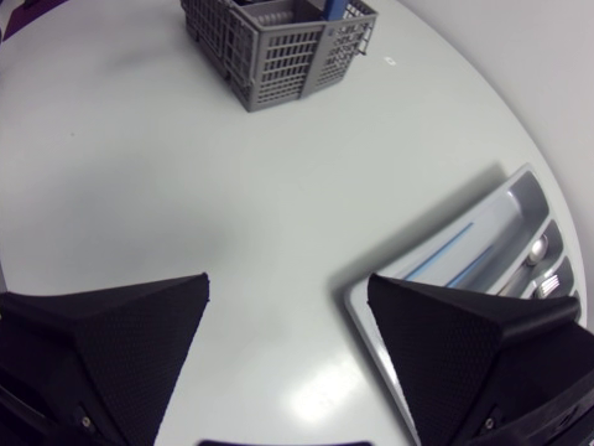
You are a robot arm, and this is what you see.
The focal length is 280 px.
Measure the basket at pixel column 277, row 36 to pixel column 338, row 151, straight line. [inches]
6 in.

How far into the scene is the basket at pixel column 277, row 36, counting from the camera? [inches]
8 in.

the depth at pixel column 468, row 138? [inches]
15 in.

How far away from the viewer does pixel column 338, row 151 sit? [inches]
12 in.

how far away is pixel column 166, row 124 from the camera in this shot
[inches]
11 in.

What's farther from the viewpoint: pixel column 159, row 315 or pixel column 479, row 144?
Pixel column 479, row 144.

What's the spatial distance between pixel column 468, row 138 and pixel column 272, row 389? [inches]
17 in.

